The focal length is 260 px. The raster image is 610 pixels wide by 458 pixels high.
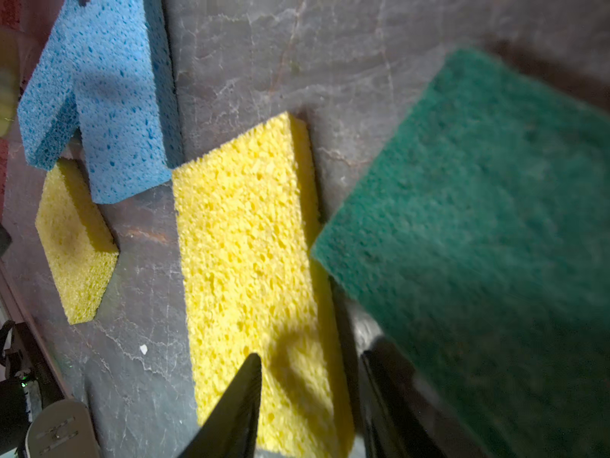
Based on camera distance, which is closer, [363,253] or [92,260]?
[363,253]

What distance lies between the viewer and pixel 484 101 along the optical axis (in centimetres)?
6.3

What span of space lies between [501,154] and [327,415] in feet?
0.300

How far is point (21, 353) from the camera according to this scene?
0.296 m

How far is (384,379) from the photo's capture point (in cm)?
7.9

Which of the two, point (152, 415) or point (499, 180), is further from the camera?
point (152, 415)

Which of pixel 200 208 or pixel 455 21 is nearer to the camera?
pixel 455 21

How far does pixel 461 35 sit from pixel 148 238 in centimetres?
19.4

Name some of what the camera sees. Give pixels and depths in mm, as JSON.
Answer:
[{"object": "bright yellow rectangular foam sponge", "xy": [246, 258], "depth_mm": 108}, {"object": "dark green scouring sponge", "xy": [519, 237], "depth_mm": 60}]

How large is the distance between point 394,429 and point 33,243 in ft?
1.397

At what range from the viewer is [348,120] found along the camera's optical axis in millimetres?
100

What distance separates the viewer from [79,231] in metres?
0.199

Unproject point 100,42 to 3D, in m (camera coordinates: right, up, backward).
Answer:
(-0.132, 0.113, -0.163)

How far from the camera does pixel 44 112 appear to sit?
213mm

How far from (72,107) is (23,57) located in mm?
127

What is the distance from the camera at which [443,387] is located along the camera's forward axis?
0.225 ft

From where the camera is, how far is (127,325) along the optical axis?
0.631 ft

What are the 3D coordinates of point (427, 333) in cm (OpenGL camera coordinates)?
(3.3, -2.7, -7.1)
